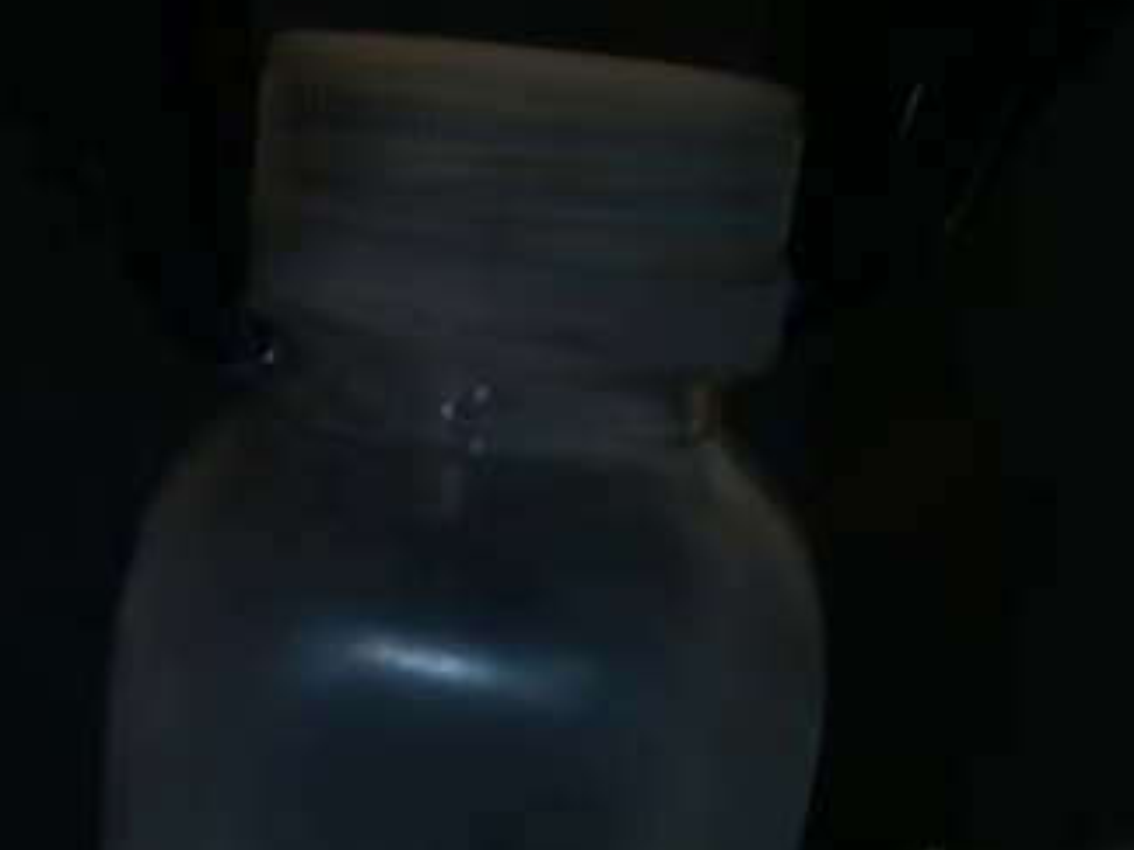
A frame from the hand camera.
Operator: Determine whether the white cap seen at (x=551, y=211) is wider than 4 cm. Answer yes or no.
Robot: No.
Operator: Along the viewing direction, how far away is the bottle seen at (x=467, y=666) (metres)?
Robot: Depth: 0.091 m.
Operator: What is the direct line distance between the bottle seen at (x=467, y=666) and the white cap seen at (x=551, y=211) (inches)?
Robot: Straight line: 1.2 in.
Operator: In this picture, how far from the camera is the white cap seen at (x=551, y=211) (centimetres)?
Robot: Roughly 7.9 cm.
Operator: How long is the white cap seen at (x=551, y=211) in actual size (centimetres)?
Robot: That's around 3.1 cm.
